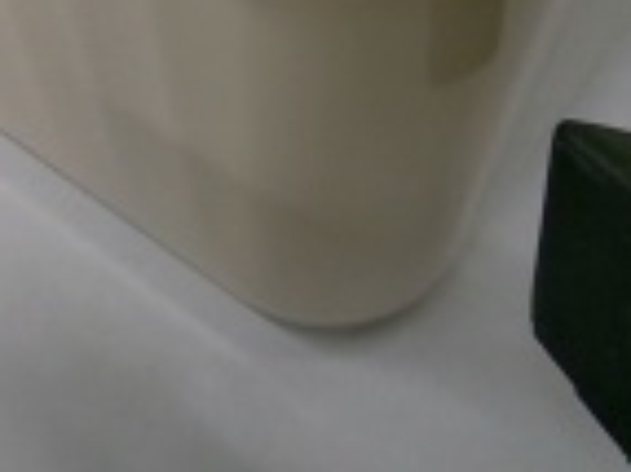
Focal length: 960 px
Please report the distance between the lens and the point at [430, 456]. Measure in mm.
about 154 mm

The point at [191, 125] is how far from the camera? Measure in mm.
about 115 mm

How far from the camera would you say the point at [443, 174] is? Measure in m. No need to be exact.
about 0.11 m

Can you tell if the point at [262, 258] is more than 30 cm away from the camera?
no

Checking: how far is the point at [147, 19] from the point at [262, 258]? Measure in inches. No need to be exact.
about 2 in

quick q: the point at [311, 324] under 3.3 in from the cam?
no

